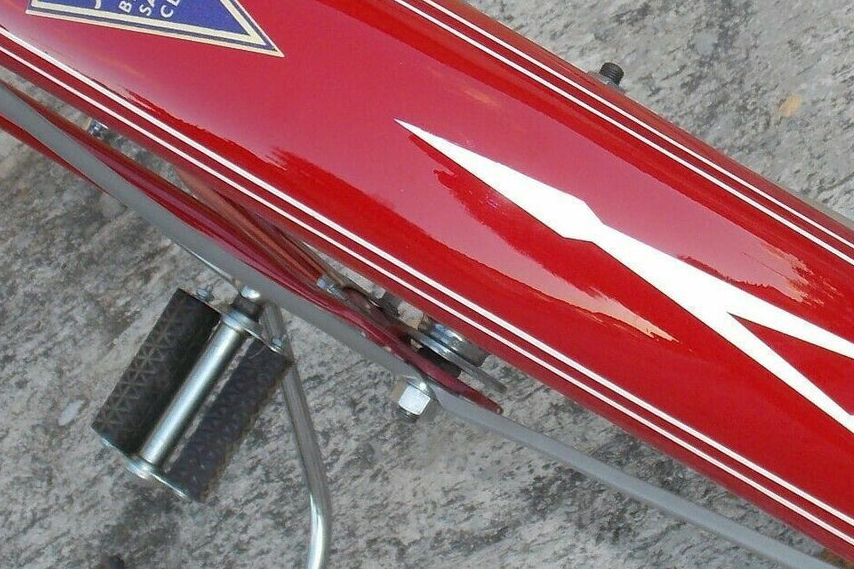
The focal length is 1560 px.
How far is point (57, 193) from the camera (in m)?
0.96
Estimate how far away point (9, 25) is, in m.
0.67
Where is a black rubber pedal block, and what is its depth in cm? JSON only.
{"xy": [156, 373], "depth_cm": 75.9}
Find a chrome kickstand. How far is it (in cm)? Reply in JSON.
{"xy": [315, 495], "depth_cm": 84.7}
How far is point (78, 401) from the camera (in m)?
0.95
